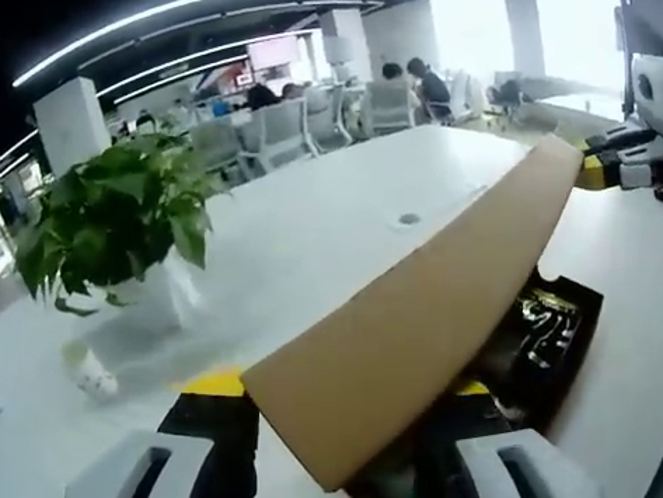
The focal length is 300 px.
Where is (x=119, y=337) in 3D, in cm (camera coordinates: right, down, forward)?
(-38.7, 16.4, 42.7)

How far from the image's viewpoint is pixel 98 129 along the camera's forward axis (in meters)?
3.54

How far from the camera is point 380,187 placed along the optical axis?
0.73 meters

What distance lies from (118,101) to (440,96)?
5980 millimetres

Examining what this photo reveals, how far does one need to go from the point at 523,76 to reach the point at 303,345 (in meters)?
5.32

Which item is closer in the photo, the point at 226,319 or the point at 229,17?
the point at 226,319

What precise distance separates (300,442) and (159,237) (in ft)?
1.22

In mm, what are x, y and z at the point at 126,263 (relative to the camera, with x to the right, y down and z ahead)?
(-261, 19, 315)

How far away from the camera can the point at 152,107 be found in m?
4.88

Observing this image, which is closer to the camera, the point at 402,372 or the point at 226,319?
the point at 402,372

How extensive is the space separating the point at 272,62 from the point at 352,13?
371.9 centimetres

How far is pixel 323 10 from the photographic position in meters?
4.83

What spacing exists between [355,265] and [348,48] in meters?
4.02

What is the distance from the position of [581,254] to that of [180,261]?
683 millimetres

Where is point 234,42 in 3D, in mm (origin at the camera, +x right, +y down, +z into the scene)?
(-2038, -4354, 4953)

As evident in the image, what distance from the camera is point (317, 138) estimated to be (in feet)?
8.44

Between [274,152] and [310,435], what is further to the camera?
[274,152]

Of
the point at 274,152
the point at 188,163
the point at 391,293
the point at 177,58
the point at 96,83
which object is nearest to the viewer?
the point at 391,293

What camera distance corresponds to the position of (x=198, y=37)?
426.9 cm

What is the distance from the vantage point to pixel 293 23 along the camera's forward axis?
5.06 meters

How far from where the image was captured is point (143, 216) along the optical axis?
32.0cm

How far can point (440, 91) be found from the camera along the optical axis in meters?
2.94

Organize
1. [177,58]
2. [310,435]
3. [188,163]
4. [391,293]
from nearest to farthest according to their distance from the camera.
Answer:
1. [310,435]
2. [391,293]
3. [188,163]
4. [177,58]
